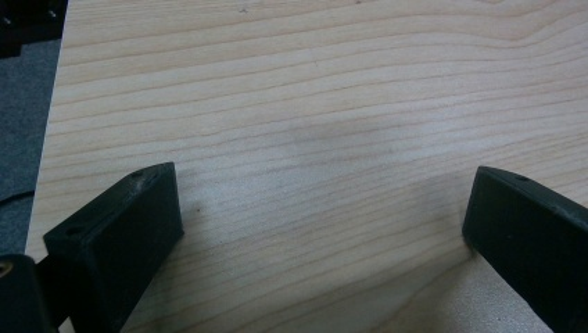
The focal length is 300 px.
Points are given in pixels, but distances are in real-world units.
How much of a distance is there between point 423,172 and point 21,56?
1.350 metres

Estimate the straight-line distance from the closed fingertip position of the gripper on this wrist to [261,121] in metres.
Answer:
0.033

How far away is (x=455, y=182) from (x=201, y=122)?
0.096 metres

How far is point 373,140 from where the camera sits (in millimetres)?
112

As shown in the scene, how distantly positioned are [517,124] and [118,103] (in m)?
0.157

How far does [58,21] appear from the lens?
1024 millimetres

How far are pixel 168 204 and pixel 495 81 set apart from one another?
0.439ft

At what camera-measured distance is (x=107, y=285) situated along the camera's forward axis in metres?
0.060

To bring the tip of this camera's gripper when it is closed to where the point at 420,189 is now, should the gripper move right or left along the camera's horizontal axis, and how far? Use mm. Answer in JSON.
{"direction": "right", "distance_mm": 34}

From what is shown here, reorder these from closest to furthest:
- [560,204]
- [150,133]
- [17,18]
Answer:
[560,204], [150,133], [17,18]

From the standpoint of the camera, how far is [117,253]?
63 millimetres

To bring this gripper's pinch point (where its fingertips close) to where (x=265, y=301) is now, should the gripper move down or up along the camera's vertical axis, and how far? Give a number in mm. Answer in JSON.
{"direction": "down", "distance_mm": 33}

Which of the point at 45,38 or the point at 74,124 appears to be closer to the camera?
the point at 74,124

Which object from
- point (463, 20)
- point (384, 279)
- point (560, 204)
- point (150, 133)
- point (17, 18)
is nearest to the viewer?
point (560, 204)

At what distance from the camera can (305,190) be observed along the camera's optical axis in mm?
104

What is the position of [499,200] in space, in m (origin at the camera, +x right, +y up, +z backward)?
(0.051, -0.008, -0.075)

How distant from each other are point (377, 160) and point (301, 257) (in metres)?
0.044

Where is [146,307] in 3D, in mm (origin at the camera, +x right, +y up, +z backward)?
(-44, -42, -89)

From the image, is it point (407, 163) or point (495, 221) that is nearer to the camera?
point (495, 221)

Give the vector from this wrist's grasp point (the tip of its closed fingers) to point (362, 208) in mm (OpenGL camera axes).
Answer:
(14, -7, 12)

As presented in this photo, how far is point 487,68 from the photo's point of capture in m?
0.127

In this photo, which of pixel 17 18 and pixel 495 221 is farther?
pixel 17 18

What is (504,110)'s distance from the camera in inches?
4.67

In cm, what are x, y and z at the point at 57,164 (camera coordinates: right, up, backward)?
(-8.6, 0.1, -10.8)

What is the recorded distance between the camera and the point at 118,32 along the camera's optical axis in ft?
0.446

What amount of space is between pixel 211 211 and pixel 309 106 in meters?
0.055

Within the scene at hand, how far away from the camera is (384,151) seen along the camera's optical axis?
0.363 ft
